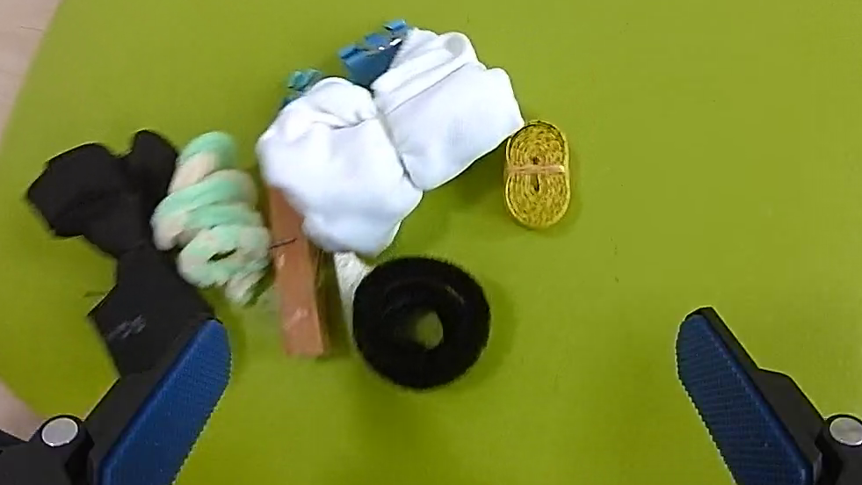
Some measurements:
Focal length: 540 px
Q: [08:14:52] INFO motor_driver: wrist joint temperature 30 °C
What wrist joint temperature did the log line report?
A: 30 °C
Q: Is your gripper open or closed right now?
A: My gripper is open, with its two fingers wide apart.
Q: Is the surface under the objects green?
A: Yes, it is green.
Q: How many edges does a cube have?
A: Twelve edges
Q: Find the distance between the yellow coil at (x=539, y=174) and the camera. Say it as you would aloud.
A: one hundred fifty-one millimetres
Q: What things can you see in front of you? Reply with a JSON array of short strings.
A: ["black cloth", "twisted green and cream fuzzy item", "reddish-brown block", "white folded cloth", "blue clip-like item", "black fuzzy ring", "yellow rolled tape"]
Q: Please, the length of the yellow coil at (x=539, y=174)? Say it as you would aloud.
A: thirty-one millimetres
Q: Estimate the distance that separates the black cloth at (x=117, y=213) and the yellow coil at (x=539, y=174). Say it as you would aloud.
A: one hundred thirty-one millimetres
